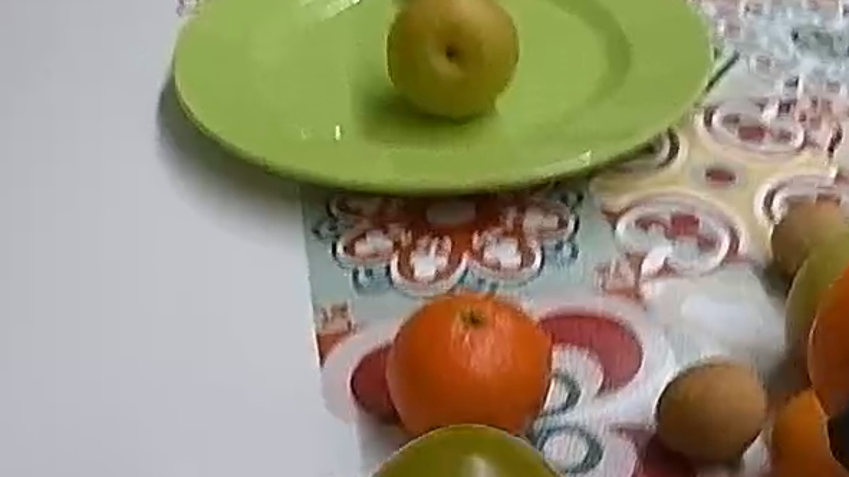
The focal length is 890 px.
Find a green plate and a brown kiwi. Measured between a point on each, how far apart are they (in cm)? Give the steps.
Green plate: at (272, 71), depth ≈ 34.9 cm
Brown kiwi: at (711, 410), depth ≈ 21.1 cm
Difference in the image plane ≈ 18.4 cm
Depth difference = 34.9 − 21.1 = 13.8 cm
Total distance = √(difference in the image plane² + depth difference²) = √(18.4² + 13.8²) = 23.0 cm
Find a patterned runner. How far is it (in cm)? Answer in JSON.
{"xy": [835, 160], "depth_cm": 32.0}
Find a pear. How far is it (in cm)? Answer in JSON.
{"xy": [450, 55], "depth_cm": 30.1}
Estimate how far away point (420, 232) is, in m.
0.29
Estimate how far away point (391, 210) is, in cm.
29.7
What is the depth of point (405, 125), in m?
0.32
